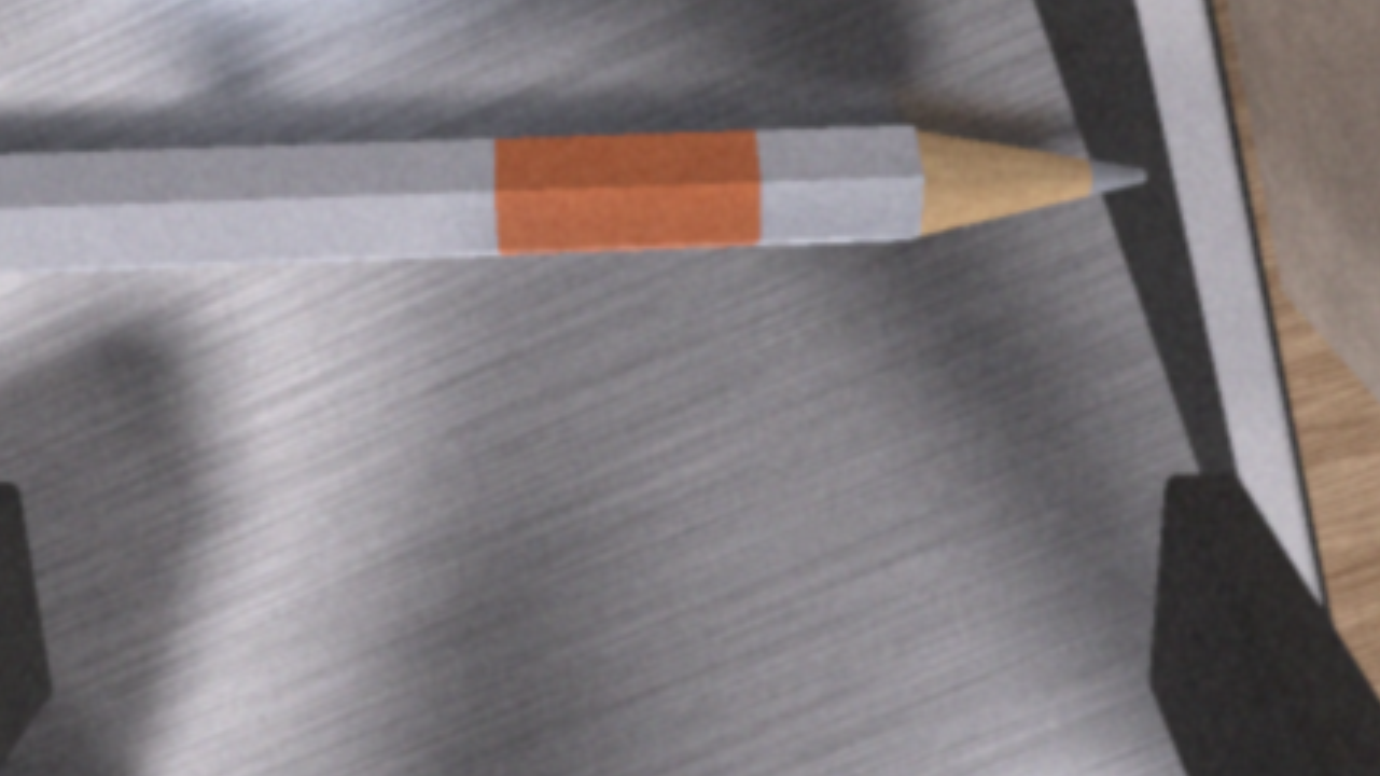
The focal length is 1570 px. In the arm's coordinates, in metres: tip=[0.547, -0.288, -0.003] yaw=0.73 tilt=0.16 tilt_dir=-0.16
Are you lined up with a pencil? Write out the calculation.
Pencil: at (363, 202)
Where the gripper would land: (589, 285)
Offset right in the image ~ -0.017 m
Offset up in the image ~ 0.014 m
Image right, in the arm's axes = (cos(yaw), sin(yaw)) = (cos(0.73), sin(0.73)) = (0.745, 0.667)
Image up, in the arm's axes = (-sin(yaw), cos(yaw)) = (-0.667, 0.745)
Move = offset right * image right + offset up * image up = -0.017 * (0.745, 0.667) + 0.014 * (-0.667, 0.745) = (-0.022, -0.001) m
Goal = tip + move = (0.547, -0.288) + (-0.022, -0.001) = (0.525, -0.289) m
Length of the move = sqrt((-0.022)**2 + (-0.001)**2) = 0.022 m
Lined up (within 0.02 m)? 0.022 >= 0.02, so no
